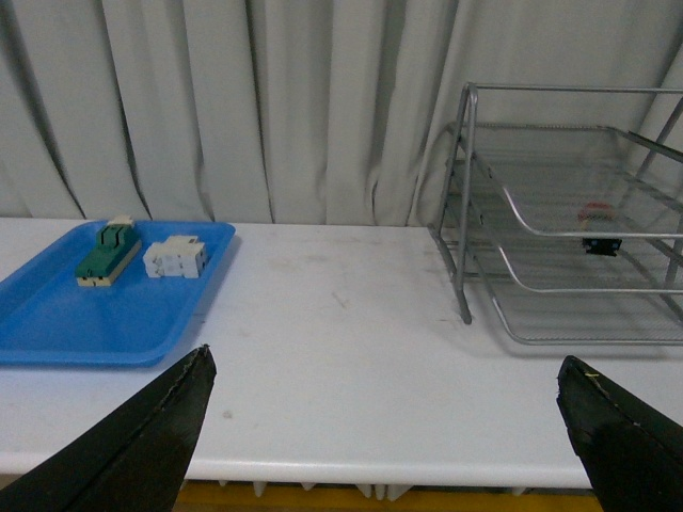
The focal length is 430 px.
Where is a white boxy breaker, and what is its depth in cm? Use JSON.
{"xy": [175, 258], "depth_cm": 59.5}
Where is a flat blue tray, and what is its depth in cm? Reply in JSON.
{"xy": [96, 299], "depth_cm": 56.3}
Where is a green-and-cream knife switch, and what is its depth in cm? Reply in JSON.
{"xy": [108, 253], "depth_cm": 61.2}
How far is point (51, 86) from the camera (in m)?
0.625
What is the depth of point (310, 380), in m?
0.448
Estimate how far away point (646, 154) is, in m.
0.665
